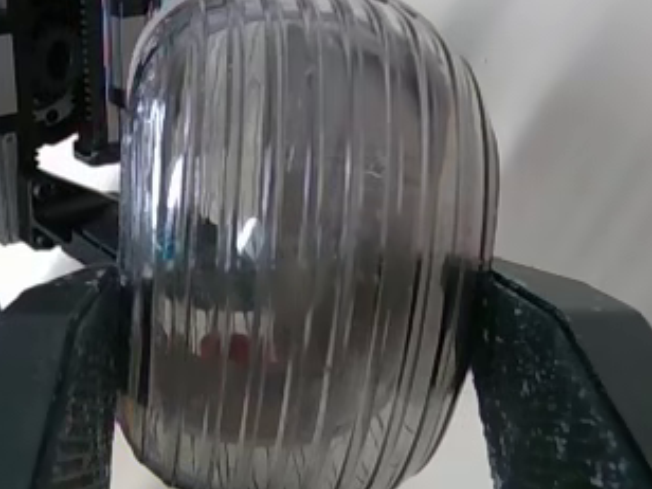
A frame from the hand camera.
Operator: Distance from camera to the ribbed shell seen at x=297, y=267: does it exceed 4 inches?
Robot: No
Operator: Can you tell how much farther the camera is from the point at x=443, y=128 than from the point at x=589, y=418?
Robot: 0.9 inches
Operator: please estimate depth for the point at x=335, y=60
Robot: 3.5 inches
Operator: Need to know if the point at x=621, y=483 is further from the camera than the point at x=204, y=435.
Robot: No
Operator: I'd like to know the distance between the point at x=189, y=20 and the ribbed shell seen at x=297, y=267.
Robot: 1.3 inches
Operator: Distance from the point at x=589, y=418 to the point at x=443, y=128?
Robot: 1.4 inches
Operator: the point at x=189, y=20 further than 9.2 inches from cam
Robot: No
